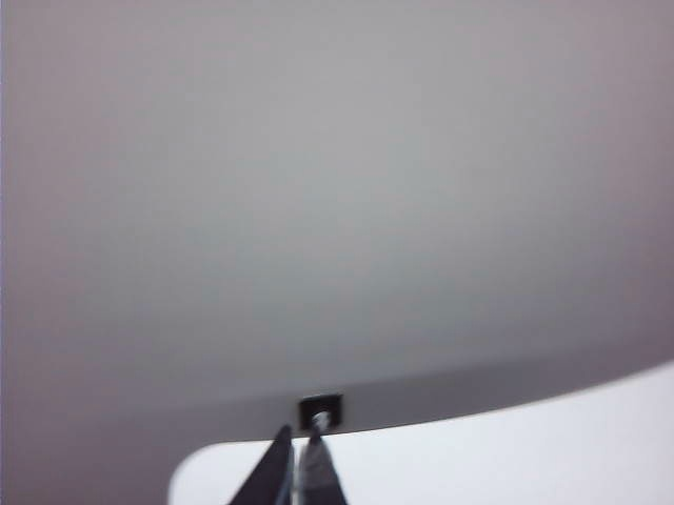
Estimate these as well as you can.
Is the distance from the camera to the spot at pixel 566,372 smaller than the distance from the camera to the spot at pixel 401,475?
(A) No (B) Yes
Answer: A
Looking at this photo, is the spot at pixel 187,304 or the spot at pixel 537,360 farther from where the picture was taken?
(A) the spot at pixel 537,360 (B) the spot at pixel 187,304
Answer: A
